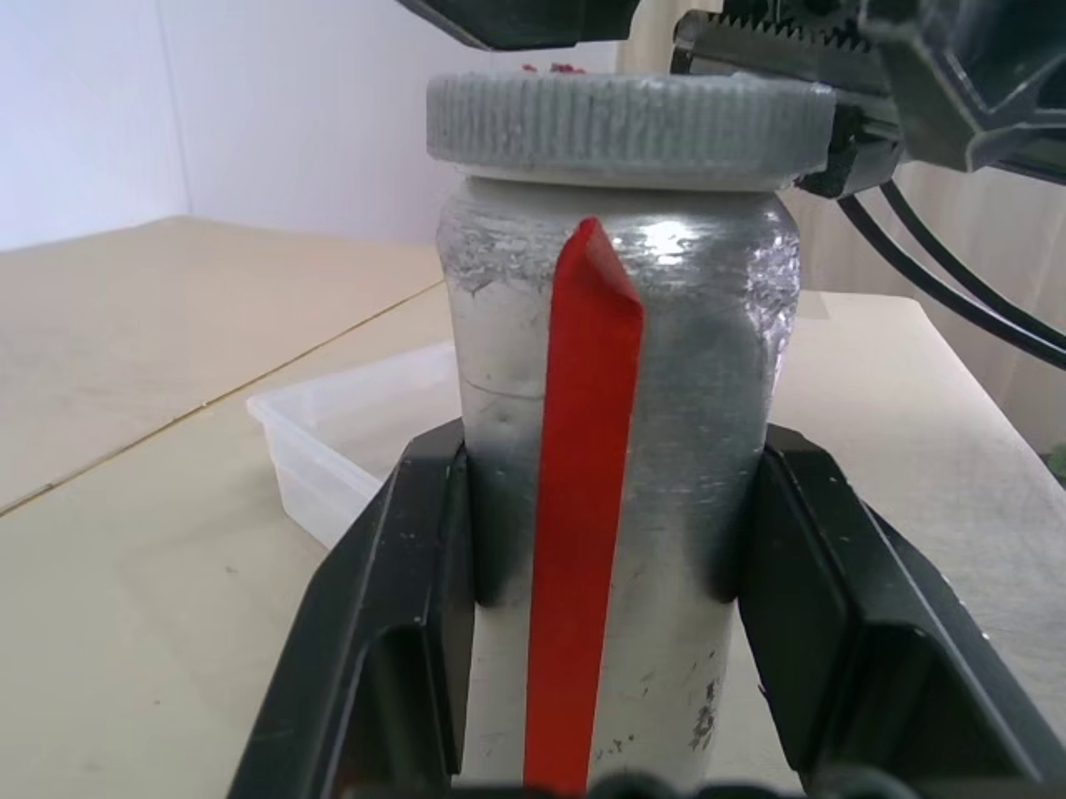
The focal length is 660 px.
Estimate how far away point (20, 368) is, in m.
0.35
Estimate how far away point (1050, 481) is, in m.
0.29
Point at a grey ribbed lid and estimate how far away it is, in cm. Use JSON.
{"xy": [642, 132], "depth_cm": 6.2}
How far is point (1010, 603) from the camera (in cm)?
21.3
